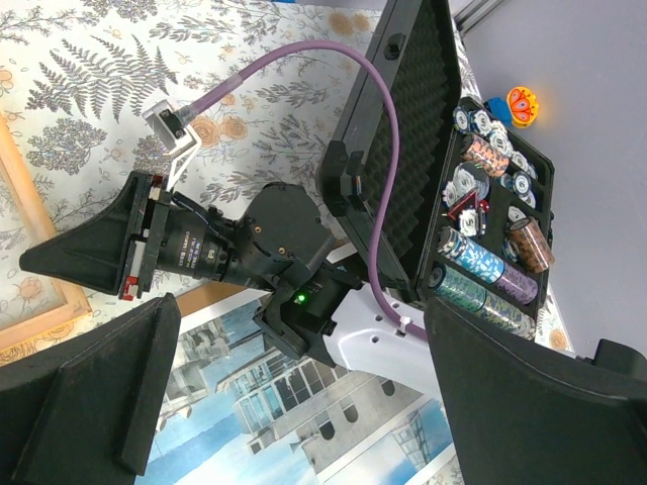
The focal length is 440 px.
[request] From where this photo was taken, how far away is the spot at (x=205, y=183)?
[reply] Maybe 19.0 in.
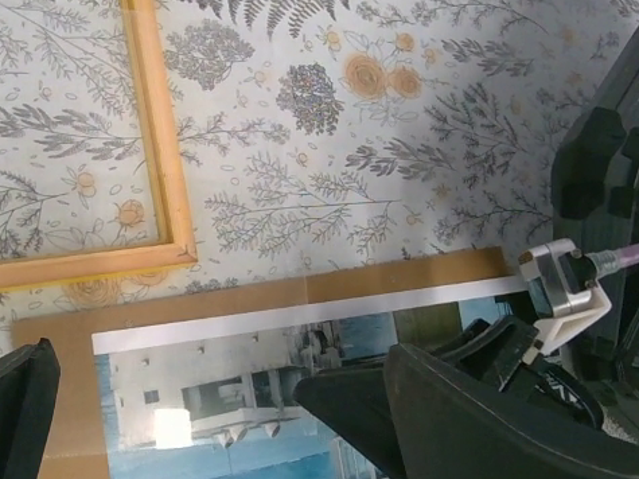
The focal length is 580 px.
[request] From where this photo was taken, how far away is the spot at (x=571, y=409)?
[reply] Maybe 12.4 in.
